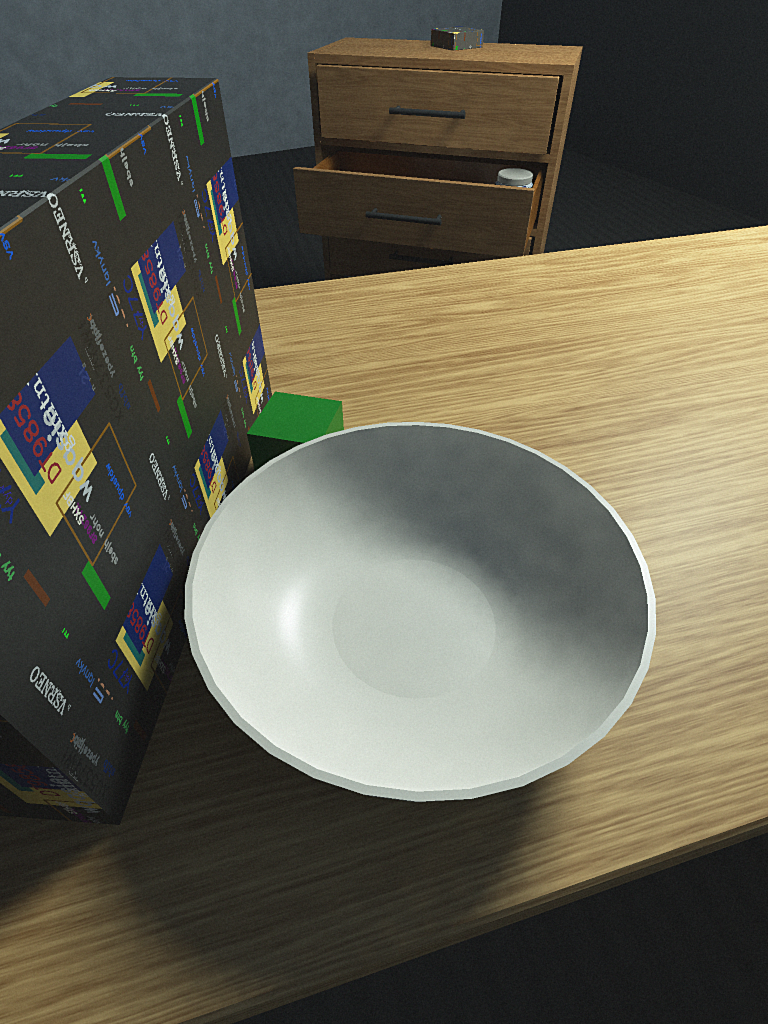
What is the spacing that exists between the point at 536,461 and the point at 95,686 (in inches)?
8.75

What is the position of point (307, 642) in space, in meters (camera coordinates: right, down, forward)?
(-0.036, 0.062, 0.274)

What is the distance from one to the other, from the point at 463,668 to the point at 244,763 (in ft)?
0.340

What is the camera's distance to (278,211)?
2629 mm

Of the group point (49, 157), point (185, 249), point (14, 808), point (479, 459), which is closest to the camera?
point (49, 157)

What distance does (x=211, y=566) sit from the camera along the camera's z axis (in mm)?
259

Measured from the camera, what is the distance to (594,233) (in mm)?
2427

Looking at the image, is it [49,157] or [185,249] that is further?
[185,249]

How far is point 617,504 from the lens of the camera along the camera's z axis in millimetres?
345

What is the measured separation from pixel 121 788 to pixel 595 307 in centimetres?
51.0

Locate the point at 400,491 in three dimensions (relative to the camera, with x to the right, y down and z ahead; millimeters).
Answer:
(9, -12, 324)

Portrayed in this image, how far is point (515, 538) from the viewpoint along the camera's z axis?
0.305 m

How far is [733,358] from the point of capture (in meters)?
0.459

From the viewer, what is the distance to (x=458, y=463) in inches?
12.58

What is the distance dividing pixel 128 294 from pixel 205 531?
10.2 cm

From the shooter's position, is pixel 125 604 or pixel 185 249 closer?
pixel 125 604

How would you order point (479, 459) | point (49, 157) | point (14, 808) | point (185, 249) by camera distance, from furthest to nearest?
point (479, 459) → point (185, 249) → point (14, 808) → point (49, 157)

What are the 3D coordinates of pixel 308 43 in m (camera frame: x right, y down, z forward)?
(-0.402, -2.492, 3.063)

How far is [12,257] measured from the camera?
15.1 cm

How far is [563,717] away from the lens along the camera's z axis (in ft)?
0.742

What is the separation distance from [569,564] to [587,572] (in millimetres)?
11

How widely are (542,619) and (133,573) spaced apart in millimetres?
184

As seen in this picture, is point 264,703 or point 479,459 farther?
point 479,459
